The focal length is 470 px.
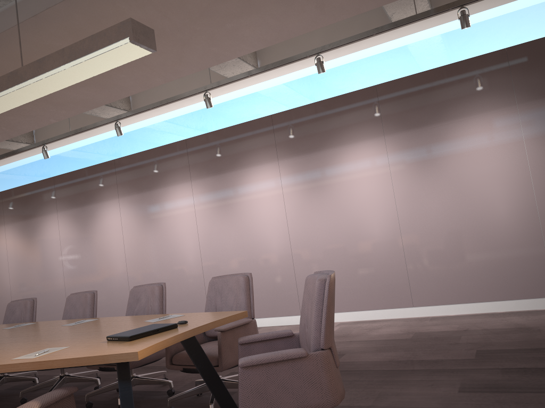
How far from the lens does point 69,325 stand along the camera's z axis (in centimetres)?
366

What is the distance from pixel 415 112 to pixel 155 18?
138 inches

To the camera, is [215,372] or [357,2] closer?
[215,372]

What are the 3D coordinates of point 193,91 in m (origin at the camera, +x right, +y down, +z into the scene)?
(-0.99, -1.42, 5.94)

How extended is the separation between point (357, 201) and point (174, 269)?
3216mm

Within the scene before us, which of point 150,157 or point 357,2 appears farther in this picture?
point 150,157

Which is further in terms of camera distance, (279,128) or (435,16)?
(279,128)

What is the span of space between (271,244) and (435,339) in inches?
111

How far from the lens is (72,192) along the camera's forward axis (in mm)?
8699

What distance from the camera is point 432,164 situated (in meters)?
5.87

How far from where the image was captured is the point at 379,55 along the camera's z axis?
21.4ft

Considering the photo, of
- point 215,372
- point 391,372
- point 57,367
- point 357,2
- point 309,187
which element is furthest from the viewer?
point 309,187

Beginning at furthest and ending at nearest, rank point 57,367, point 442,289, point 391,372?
point 442,289, point 391,372, point 57,367

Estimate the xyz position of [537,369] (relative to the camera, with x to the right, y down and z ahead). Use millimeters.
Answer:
(1884, 1177, 3351)

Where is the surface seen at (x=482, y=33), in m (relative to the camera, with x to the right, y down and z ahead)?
(2.65, -2.15, 5.95)

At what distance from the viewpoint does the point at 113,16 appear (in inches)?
146

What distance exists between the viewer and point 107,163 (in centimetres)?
832

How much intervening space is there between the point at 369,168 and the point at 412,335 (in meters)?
2.26

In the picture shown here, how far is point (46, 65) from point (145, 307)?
2.30m

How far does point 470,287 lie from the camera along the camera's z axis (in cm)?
565

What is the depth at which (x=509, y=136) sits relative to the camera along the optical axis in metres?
5.49

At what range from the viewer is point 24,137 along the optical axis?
29.5ft

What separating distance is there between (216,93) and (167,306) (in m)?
3.53
